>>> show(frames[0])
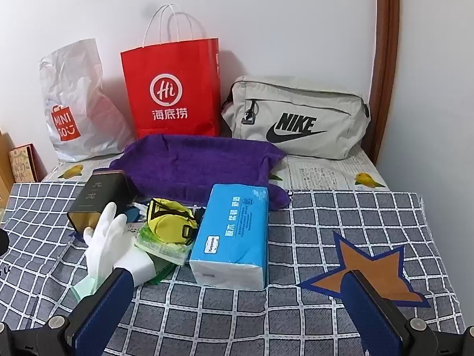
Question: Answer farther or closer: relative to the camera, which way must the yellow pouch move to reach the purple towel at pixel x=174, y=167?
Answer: Farther

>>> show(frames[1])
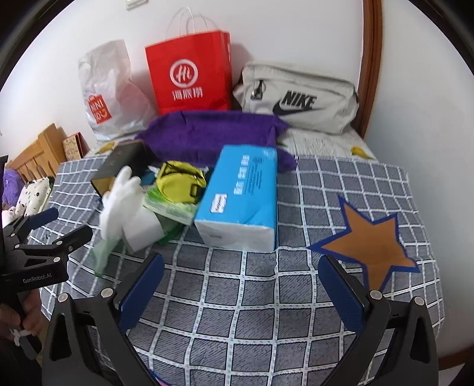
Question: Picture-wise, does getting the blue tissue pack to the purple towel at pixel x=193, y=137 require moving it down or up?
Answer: Up

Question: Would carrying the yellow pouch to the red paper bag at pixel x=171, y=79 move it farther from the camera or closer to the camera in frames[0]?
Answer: Farther

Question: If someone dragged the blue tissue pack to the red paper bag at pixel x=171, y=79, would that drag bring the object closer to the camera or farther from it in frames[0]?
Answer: Farther

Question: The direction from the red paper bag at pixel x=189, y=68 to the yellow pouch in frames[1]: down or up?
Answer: Down

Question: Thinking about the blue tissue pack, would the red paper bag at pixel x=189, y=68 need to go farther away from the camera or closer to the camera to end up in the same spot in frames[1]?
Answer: Closer

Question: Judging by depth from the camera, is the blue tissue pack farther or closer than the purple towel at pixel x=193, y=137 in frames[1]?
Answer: Closer

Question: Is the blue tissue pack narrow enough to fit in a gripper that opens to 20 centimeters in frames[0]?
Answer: Yes

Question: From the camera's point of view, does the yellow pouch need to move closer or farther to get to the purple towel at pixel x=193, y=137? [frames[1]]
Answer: Farther

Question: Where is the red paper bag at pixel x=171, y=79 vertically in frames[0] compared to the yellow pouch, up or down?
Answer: Up

